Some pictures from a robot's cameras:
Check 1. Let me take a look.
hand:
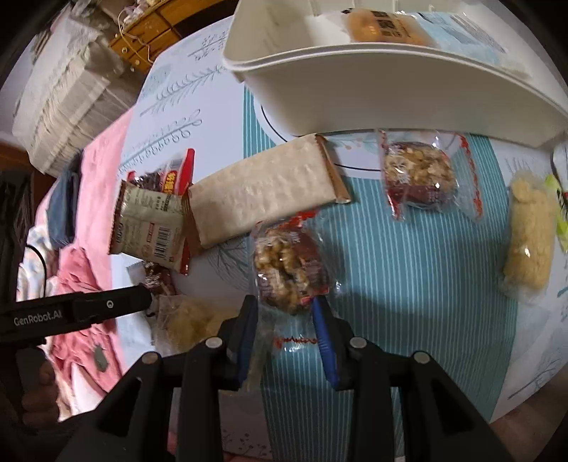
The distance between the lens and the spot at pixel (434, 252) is 5.1 in.
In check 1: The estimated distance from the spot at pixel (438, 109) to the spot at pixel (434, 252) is 4.0 in.
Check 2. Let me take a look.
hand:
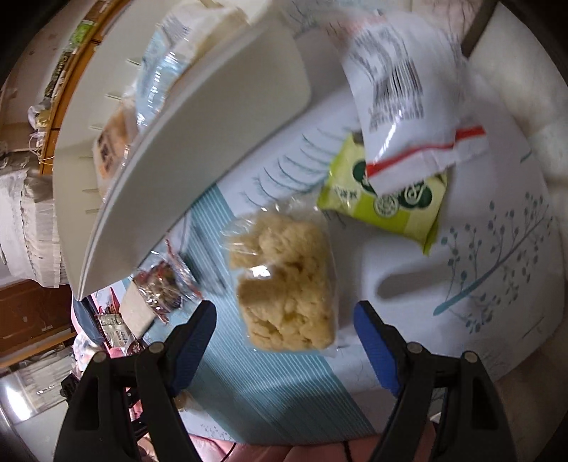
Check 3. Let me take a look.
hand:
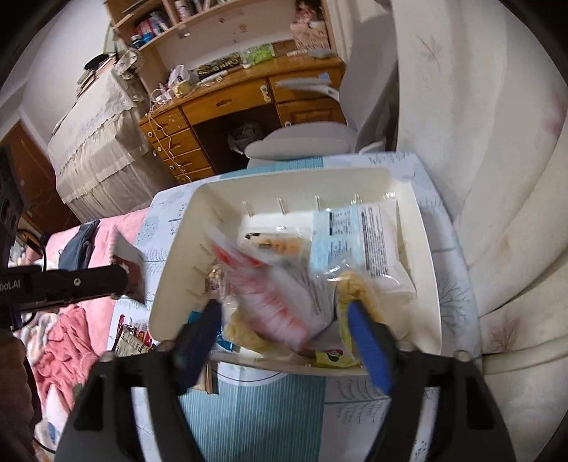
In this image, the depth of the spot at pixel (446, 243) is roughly 10.5 in.
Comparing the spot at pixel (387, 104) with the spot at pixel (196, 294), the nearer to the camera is the spot at pixel (196, 294).
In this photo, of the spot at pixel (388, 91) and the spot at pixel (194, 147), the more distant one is the spot at pixel (194, 147).
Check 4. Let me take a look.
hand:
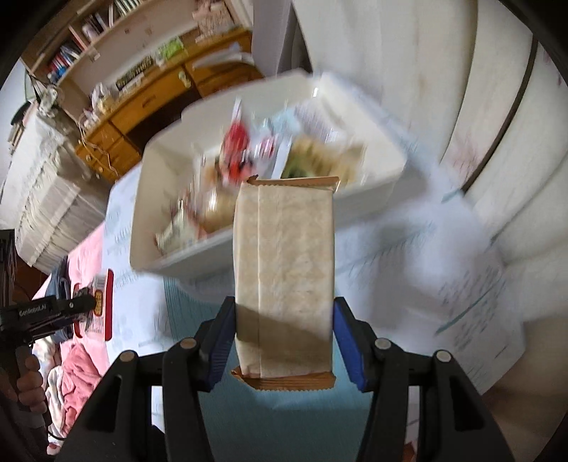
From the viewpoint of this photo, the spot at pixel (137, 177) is 16.7 in away.
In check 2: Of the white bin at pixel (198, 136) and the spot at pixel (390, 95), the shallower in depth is the spot at pixel (390, 95).
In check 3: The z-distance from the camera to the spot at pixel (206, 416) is 8.7 in.
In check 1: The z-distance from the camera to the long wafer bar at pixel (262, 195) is 6.0 in.
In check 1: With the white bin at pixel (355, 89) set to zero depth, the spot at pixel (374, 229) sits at 1.9 in.
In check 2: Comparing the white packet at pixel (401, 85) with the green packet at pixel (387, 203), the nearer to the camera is the white packet.
